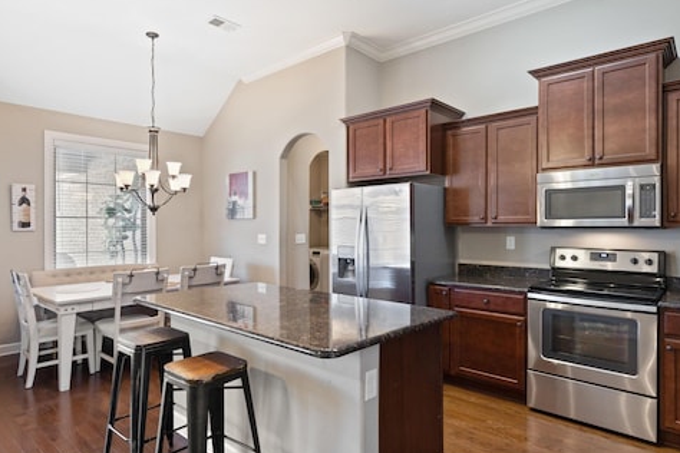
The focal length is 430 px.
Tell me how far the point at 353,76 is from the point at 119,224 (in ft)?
11.8

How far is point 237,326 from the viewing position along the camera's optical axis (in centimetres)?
195

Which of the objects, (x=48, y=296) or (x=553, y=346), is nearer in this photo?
(x=553, y=346)

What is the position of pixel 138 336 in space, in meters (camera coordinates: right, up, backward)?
(-1.18, -0.64, -2.50)

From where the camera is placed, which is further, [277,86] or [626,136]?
[277,86]

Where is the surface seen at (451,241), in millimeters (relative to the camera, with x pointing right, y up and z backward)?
(1082, -147, -4245)

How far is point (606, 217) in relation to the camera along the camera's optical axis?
316 cm

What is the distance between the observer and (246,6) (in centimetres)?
398

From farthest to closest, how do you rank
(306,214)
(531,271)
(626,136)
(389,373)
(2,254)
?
(306,214), (2,254), (531,271), (626,136), (389,373)

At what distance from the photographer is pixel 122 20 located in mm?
4210

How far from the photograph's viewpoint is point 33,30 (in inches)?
166

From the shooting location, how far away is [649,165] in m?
2.98

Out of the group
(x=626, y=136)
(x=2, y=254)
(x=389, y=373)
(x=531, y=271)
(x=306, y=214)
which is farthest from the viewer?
(x=306, y=214)

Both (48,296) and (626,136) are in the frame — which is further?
(48,296)

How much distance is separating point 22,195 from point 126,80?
5.84 ft

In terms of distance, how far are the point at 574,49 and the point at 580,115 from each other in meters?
0.85

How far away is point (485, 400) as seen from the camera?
3493 mm

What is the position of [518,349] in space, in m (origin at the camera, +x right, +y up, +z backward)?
(1.37, -0.95, -3.36)

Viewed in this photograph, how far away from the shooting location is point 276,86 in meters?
5.34

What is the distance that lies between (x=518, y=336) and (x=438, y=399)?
1328 millimetres

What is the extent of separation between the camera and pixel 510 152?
12.2ft

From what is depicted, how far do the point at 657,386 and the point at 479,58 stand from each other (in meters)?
3.09

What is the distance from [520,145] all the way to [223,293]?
8.77ft
